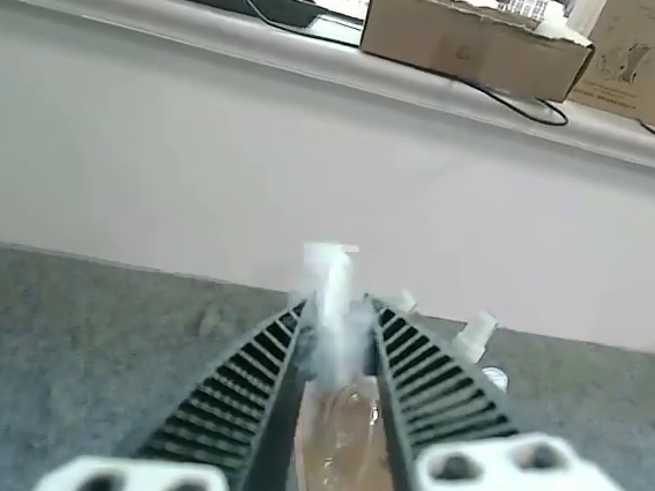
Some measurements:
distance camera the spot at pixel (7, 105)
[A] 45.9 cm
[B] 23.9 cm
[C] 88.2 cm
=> [A] 45.9 cm
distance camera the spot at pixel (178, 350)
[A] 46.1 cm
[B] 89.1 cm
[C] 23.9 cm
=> [A] 46.1 cm
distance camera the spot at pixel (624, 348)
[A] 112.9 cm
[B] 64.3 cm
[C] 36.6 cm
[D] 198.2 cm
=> [B] 64.3 cm
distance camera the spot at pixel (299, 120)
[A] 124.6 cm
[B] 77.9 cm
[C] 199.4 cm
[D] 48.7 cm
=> [D] 48.7 cm
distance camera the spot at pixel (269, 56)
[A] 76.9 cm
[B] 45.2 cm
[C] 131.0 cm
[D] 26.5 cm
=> [B] 45.2 cm
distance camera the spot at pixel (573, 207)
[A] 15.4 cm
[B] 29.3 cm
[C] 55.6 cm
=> [C] 55.6 cm
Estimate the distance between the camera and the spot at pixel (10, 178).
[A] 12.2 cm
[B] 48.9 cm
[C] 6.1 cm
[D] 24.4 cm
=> [B] 48.9 cm
